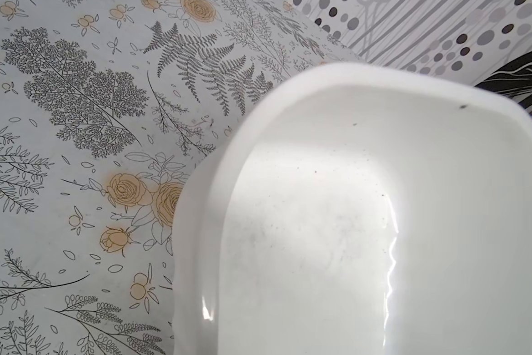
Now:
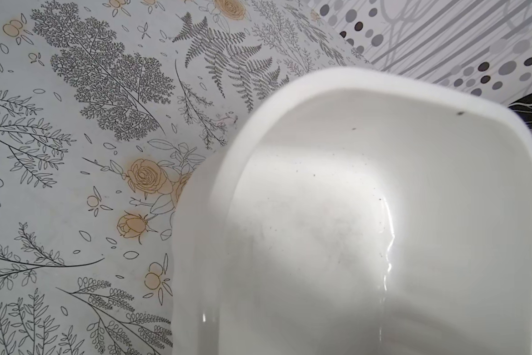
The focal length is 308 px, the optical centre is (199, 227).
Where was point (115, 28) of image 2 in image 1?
[85, 47]
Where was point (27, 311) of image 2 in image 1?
[18, 333]
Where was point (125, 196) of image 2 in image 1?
[106, 212]
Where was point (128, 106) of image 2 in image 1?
[103, 123]
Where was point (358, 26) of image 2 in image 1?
[333, 11]
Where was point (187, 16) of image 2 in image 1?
[156, 25]
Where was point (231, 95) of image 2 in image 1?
[205, 99]
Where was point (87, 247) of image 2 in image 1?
[71, 265]
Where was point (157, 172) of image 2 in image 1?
[136, 185]
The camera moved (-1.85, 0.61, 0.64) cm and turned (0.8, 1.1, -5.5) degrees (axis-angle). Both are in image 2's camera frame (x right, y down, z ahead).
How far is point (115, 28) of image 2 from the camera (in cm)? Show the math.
Same point in image 1: (85, 47)
Lens distortion: small, but non-square pixels can throw off triangulation
Depth by eye ~ 25.5 cm
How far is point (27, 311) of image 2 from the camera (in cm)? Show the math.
Same point in image 1: (18, 333)
Lens distortion: small, but non-square pixels can throw off triangulation
Depth by eye ~ 16.3 cm
